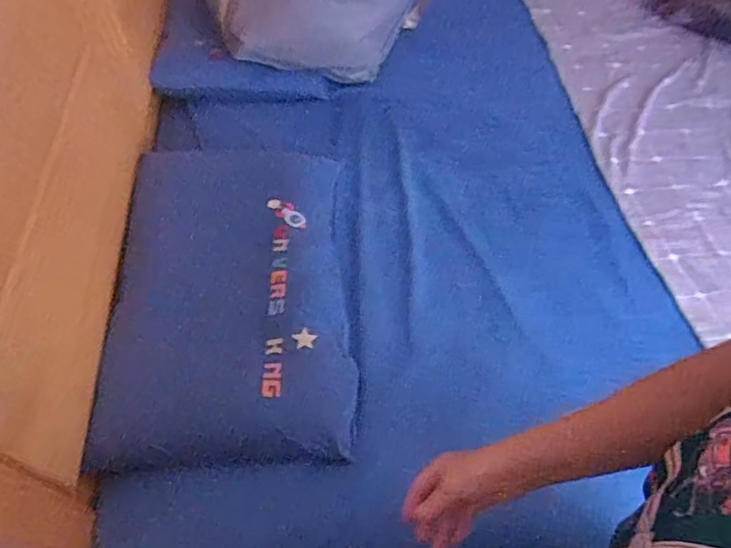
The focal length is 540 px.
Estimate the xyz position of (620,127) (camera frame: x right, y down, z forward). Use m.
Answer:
(0.634, -0.363, 1.352)

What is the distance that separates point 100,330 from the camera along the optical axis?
962mm

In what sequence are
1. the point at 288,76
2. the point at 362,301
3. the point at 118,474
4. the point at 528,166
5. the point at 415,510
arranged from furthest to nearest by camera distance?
the point at 288,76, the point at 528,166, the point at 362,301, the point at 118,474, the point at 415,510

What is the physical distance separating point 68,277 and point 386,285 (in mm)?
577

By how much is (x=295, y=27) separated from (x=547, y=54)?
29.96 inches

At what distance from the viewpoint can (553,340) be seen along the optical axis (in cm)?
98.9

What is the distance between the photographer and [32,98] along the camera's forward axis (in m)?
0.96

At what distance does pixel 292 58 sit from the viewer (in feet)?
4.47

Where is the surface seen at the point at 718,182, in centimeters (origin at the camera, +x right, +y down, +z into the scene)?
(82.0, -21.2, 126.4)

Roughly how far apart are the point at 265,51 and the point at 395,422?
956 mm

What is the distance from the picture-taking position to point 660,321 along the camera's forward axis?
1.00 metres

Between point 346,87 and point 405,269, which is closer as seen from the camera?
point 405,269

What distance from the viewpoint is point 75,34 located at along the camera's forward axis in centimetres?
99.3

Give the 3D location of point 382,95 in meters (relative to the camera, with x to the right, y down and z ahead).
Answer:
(0.045, -0.480, 1.459)

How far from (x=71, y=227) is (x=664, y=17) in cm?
174.1

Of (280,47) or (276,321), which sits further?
(280,47)

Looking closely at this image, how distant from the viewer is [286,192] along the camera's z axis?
115.7 cm

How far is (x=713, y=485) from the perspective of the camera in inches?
11.09

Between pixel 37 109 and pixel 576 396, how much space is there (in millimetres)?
1105

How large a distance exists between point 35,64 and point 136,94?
0.24 meters

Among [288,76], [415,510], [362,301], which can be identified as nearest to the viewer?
[415,510]

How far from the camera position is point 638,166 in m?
1.29
